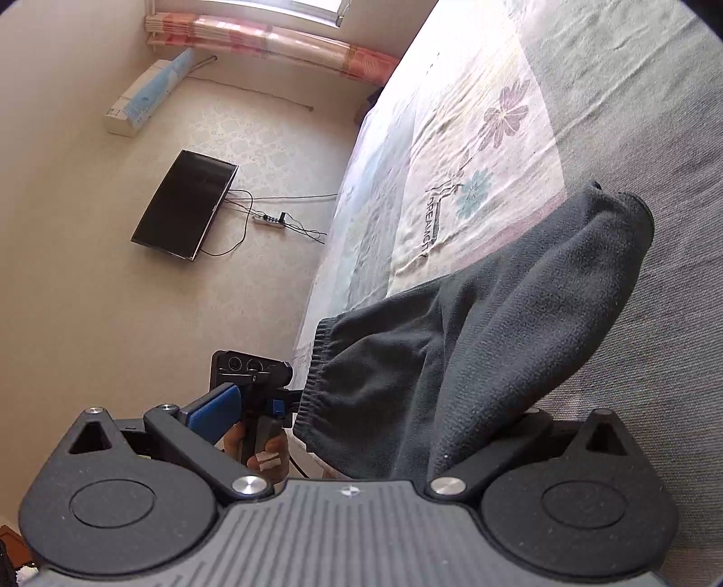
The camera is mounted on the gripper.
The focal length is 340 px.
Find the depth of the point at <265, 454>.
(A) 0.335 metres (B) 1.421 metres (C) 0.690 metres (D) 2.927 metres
(A)
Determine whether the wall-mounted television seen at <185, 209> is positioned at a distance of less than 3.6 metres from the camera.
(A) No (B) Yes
(B)
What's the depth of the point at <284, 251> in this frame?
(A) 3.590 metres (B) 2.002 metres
(B)
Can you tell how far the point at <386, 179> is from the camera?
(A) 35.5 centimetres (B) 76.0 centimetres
(B)
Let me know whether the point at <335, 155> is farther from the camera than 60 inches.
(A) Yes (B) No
(A)
